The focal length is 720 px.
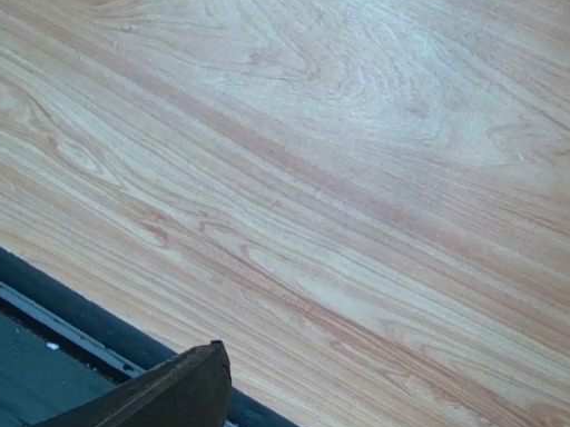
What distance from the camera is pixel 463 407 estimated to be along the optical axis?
309 millimetres

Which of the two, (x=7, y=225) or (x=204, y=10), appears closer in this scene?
(x=204, y=10)

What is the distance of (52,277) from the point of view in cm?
42.2

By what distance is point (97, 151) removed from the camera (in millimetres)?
382

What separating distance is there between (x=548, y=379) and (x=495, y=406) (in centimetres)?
2.9

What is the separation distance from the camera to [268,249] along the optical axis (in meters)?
0.34

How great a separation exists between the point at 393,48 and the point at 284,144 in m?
0.07

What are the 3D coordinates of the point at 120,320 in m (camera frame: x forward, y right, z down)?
(0.408, -0.085, 0.059)

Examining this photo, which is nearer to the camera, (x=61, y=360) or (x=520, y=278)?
(x=520, y=278)

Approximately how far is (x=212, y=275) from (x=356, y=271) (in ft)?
0.26

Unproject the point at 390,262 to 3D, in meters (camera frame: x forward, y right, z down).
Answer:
(0.312, 0.046, 0.022)

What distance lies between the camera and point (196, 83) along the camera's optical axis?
0.34 meters

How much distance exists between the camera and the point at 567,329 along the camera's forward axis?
27.6 cm

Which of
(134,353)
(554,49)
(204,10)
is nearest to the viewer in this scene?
(554,49)

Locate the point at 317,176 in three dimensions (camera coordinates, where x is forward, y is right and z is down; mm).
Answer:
(321, 16, -16)

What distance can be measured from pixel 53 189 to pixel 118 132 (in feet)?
0.18

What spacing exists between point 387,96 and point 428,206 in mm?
48

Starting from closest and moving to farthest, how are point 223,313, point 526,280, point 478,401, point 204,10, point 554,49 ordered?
point 554,49
point 526,280
point 478,401
point 204,10
point 223,313

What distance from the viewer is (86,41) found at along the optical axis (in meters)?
0.37

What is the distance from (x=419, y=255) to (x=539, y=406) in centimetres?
8.4

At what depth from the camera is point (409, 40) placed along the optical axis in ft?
0.94

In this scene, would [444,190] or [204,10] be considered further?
[204,10]

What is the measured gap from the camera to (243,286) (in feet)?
1.17
